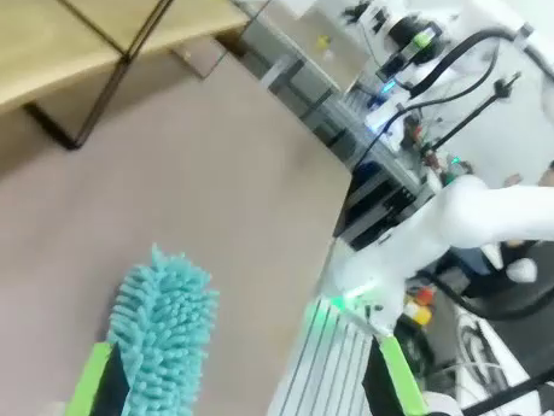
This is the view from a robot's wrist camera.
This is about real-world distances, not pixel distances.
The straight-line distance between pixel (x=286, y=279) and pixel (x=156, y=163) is 10.4 in.
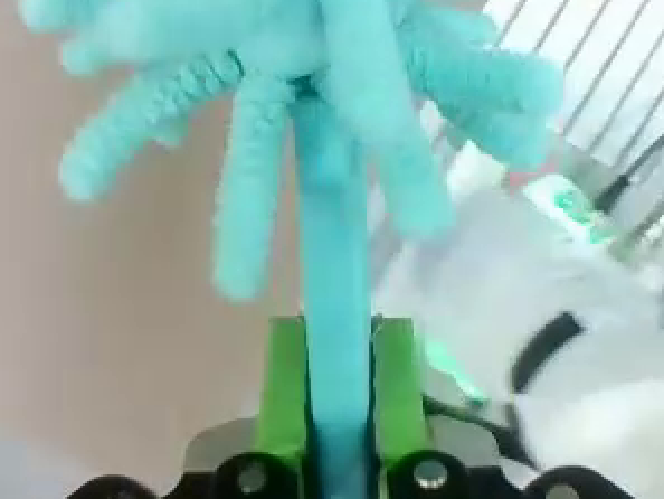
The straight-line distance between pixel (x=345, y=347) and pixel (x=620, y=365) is 12.7 in.
